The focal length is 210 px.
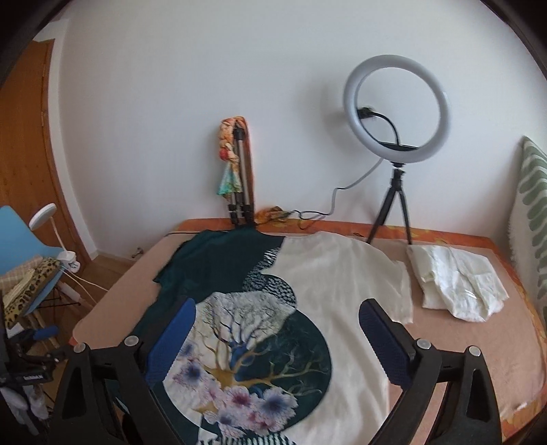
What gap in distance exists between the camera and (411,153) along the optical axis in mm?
379

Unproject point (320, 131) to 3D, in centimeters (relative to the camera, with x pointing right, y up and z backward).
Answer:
(12.4, 30.4, -54.3)

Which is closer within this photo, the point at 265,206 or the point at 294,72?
the point at 294,72

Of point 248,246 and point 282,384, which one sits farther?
point 248,246

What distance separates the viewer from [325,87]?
18.25 inches

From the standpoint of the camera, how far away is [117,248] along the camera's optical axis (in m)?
1.203

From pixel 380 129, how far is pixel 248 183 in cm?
41.6

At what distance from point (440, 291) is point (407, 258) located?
157 mm

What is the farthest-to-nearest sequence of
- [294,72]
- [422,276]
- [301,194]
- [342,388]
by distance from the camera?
[301,194] > [294,72] > [422,276] > [342,388]

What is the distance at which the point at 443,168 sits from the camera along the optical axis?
1.592ft

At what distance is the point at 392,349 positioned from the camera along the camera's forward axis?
7.1cm

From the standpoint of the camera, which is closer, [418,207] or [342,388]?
[342,388]

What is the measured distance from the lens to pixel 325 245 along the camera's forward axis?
486 millimetres

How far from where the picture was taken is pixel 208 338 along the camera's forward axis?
0.286 meters

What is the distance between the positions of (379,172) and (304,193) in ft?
0.810

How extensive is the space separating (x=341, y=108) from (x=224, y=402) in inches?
26.89

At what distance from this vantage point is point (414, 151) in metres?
0.375

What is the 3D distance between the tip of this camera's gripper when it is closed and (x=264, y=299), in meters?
0.241

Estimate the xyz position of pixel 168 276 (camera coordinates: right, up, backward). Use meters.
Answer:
(-0.244, -0.086, -0.426)

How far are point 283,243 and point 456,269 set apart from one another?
1.331ft

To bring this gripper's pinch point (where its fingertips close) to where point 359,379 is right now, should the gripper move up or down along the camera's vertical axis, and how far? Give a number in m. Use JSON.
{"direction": "down", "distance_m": 0.143}

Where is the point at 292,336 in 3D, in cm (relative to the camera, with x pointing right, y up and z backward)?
(2.3, -14.6, -29.1)

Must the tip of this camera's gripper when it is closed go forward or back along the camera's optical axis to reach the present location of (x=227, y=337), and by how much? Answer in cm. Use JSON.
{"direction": "forward", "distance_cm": 16.0}

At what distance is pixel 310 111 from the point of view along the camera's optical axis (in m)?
0.514

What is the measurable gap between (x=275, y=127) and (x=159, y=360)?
0.625 meters

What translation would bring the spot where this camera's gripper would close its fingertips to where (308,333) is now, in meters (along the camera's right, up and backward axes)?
(0.046, -0.107, -0.163)

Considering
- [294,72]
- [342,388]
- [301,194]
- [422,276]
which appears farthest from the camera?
[301,194]
